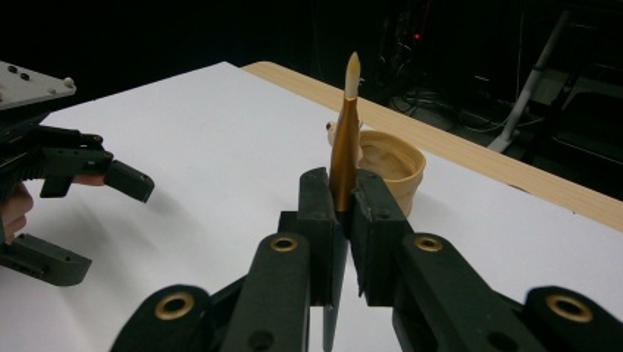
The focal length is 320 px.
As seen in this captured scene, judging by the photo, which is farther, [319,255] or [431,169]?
[431,169]

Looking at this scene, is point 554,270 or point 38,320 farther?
point 554,270

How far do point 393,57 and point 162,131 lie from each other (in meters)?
1.672

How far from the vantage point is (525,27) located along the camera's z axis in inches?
59.05

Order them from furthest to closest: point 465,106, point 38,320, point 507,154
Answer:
point 465,106 > point 507,154 > point 38,320

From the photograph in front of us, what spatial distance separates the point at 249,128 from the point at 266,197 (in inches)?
5.69

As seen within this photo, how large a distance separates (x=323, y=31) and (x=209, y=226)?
1.464m

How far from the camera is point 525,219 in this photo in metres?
0.321

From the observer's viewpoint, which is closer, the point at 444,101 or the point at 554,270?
the point at 554,270

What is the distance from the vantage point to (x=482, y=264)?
280 mm

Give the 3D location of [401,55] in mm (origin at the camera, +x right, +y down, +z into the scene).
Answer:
(533, -707, 1865)

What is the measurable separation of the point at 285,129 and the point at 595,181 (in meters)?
1.591

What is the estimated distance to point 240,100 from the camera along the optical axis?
51.1 cm

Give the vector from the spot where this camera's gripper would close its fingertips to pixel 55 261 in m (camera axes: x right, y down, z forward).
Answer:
(-0.156, 0.043, 0.070)

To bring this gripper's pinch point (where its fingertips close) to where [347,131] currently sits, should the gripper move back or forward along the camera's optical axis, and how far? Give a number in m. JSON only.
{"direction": "back", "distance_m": 0.021}

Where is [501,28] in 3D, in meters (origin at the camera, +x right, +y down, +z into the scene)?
(0.992, -0.765, 1.647)

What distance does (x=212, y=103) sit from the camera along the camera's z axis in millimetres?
499

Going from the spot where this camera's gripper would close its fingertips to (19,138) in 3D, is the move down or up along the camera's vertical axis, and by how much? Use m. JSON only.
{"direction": "up", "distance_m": 0.033}

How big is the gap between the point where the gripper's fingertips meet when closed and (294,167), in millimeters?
270

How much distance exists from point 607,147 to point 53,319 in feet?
3.776

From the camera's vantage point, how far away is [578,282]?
268 mm

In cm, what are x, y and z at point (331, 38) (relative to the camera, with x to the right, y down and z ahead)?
(10.2, -68.3, 159.1)

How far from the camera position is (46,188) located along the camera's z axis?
0.256 m

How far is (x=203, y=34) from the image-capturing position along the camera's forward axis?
1162 millimetres

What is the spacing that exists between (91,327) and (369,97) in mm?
1680

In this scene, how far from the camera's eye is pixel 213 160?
38.9cm

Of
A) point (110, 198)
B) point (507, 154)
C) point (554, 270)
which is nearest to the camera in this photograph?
point (554, 270)
